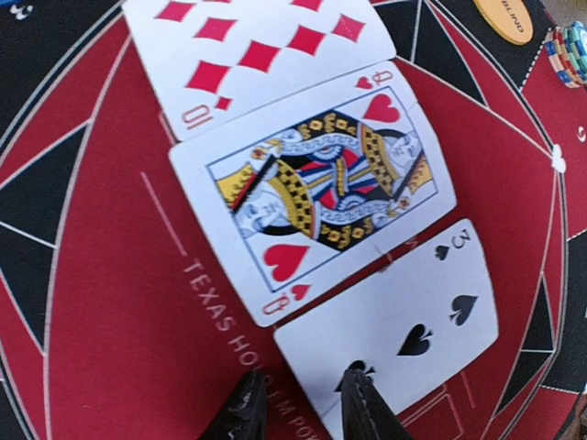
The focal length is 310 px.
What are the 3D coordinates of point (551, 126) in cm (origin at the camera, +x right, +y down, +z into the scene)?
(13.9, -5.0, 12.7)

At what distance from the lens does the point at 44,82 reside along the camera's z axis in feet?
0.253

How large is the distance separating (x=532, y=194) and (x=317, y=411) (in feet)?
0.442

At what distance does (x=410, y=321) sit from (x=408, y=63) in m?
0.096

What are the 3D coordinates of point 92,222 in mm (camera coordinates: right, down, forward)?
(-64, 2, 82)

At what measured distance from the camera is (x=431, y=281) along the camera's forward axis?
0.337 ft

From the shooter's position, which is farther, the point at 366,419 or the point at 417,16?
the point at 417,16

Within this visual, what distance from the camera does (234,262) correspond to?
8.7 cm

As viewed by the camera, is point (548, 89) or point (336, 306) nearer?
point (336, 306)

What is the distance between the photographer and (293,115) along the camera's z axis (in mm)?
93

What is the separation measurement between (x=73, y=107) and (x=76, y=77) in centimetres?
1.1

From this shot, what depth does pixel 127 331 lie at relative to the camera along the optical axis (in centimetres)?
8.4

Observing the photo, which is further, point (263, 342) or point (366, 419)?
point (263, 342)

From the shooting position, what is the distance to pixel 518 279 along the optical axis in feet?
0.389

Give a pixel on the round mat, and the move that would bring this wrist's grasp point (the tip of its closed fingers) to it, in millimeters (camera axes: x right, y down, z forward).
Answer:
(101, 275), offset (-63, -37, -9)

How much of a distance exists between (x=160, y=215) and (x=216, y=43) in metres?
0.057

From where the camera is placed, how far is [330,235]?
0.095 m

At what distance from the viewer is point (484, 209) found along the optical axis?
0.113m
